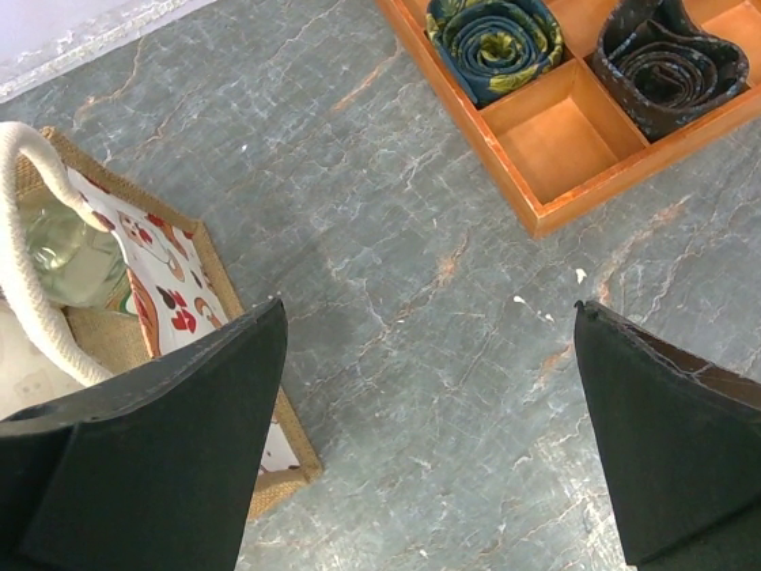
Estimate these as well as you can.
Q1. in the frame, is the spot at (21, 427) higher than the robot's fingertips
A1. No

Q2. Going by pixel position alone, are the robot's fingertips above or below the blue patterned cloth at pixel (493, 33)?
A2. Below

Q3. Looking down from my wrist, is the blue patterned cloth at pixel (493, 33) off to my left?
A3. No

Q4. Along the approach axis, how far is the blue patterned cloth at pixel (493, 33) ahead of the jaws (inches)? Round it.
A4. 12 in

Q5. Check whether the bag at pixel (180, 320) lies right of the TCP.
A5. No

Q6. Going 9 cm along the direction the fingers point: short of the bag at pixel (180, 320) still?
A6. No

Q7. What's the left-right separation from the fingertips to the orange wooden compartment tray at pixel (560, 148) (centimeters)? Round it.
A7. Right by 10 cm

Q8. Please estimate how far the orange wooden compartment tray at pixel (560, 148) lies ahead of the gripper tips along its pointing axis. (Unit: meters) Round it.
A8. 0.24 m

